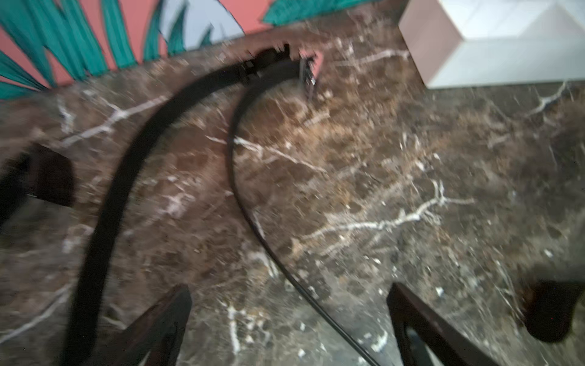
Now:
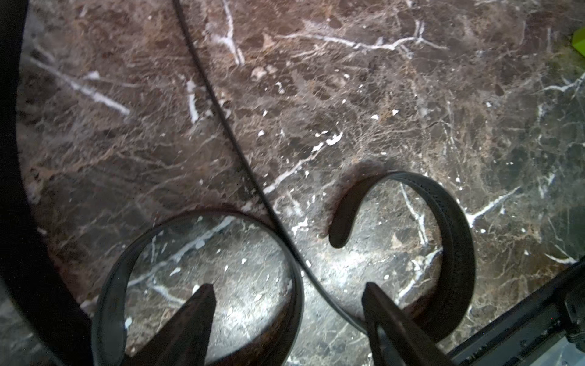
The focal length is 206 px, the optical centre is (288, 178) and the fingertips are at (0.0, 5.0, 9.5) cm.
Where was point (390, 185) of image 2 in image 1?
out of view
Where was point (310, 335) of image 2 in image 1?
out of view
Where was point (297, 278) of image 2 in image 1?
out of view
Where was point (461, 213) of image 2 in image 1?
out of view
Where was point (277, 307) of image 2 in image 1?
out of view
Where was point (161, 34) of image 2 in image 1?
[206, 263]
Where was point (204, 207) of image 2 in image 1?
out of view
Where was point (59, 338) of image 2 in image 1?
out of view
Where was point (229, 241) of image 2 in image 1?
out of view
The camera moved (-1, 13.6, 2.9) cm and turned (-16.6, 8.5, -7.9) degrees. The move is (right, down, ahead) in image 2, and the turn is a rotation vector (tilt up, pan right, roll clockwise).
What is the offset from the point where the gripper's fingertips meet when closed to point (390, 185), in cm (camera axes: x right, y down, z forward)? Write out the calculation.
In image 1: out of view, so can't triangulate
Depth ≈ 23.3 cm
Right of the camera = (x − centre x) × depth / focal length = (390 − 288) × 23.3 / 206 = 11.5 cm
Down from the camera = (y − centre y) × depth / focal length = (185 − 178) × 23.3 / 206 = 0.8 cm
From the fingertips = (right, down, depth) − fingertips = (11.5, 0.8, 23.3) − (0.0, 5.0, 9.5) = (11.5, -4.2, 13.8) cm
Between the fingers? no
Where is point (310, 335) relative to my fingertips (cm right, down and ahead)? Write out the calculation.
In image 1: out of view, so can't triangulate
Depth ≈ 19.7 cm
Right of the camera ≈ 2.1 cm
Down from the camera ≈ 14.1 cm
From the fingertips = (right, down, depth) − fingertips = (2.1, 14.1, 19.7) − (0.0, 5.0, 9.5) = (2.1, 9.1, 10.2) cm
Between the fingers? no
